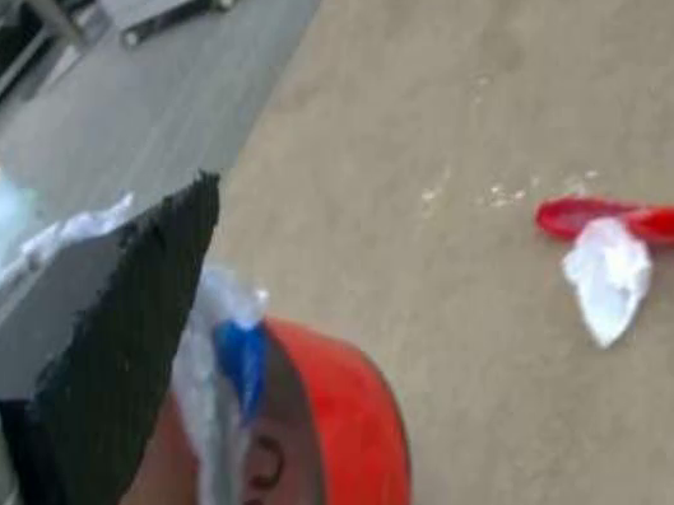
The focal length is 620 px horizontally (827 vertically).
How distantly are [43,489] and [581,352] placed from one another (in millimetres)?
600

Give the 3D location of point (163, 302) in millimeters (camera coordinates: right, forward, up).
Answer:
(-28, 108, -6)

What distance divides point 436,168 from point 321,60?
0.47m

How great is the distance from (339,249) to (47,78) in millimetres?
2024

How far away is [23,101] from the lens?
2.58m

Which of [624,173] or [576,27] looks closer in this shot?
[624,173]

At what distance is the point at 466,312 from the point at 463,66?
37.5 cm

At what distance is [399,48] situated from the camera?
111.2cm

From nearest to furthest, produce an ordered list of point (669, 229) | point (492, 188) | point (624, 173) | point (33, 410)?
point (33, 410) < point (669, 229) < point (624, 173) < point (492, 188)

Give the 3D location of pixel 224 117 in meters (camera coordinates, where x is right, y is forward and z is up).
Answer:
(-0.241, 1.407, 0.228)

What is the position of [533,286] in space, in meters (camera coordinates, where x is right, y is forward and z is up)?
(0.223, 0.679, -0.029)

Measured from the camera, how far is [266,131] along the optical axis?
1.25 metres

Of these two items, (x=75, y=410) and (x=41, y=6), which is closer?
(x=75, y=410)

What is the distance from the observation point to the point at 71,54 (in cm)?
254.4

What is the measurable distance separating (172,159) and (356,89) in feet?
1.70

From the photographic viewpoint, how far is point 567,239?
67.7 cm

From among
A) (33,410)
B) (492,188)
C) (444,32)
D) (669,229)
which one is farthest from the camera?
(444,32)

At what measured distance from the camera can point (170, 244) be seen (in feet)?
0.36

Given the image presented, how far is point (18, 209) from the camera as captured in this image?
1.18 metres

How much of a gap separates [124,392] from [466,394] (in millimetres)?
606

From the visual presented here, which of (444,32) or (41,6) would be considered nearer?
(444,32)

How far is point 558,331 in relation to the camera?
63.4cm

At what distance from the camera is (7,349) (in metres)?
0.09
